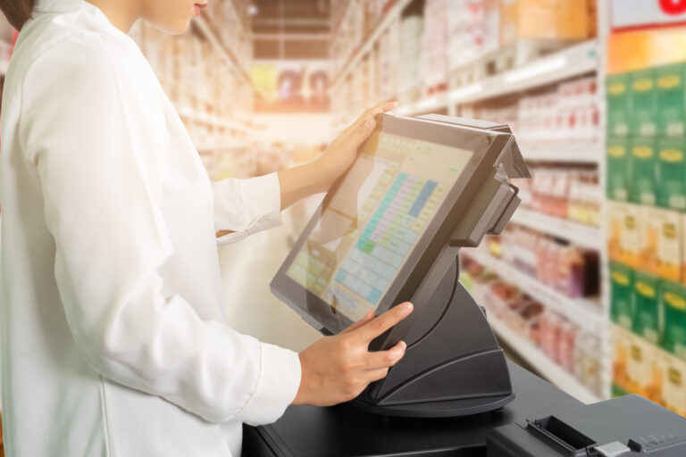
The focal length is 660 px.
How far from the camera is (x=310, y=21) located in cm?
1319

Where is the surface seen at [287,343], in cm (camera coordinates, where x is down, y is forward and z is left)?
(25, 144, 12)

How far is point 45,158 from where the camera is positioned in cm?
59

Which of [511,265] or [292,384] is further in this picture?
[511,265]

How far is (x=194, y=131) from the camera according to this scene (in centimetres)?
447

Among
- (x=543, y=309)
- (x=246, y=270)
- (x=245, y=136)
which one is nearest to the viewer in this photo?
(x=246, y=270)

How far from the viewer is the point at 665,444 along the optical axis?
1.98 feet

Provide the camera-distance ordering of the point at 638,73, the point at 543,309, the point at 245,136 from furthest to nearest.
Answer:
the point at 245,136 → the point at 543,309 → the point at 638,73

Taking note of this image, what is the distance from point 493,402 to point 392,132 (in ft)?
1.27

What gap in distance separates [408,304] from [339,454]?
0.19 m

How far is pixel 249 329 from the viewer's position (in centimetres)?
181

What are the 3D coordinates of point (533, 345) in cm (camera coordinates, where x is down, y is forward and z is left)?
(56, 310, -90)

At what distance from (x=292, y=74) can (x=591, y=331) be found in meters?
10.1

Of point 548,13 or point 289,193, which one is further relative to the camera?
point 548,13

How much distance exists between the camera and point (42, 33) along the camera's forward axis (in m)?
0.65

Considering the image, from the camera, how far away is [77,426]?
682mm

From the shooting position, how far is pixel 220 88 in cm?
684

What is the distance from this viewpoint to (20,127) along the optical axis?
63 centimetres

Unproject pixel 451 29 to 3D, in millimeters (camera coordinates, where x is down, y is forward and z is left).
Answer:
(-1135, 3725, -617)

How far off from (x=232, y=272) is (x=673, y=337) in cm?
162

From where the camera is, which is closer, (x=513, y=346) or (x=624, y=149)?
(x=624, y=149)

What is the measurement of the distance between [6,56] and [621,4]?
187 cm

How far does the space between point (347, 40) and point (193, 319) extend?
858cm
